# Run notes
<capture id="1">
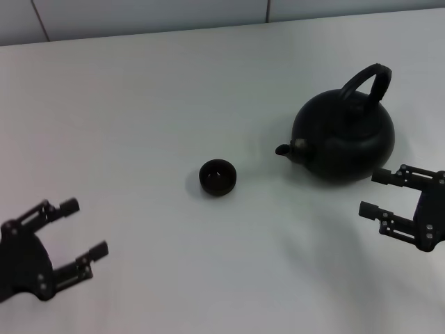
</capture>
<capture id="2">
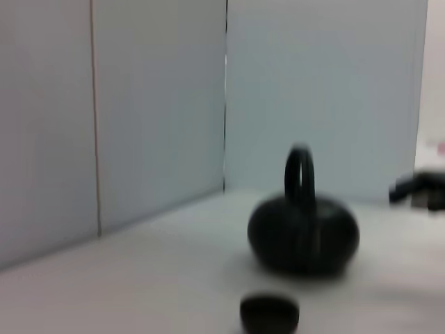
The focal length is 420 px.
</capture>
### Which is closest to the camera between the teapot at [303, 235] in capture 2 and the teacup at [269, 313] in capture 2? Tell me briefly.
The teacup is the nearer one.

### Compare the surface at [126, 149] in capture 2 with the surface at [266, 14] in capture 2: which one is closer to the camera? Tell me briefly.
The surface at [126, 149] in capture 2 is in front.

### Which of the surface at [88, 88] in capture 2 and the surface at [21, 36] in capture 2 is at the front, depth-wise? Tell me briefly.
The surface at [21, 36] in capture 2, I think.

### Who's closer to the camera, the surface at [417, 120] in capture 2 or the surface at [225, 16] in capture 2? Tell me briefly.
The surface at [417, 120] in capture 2 is closer to the camera.

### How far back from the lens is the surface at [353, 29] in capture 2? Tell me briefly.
It's roughly 32.4 inches from the lens.

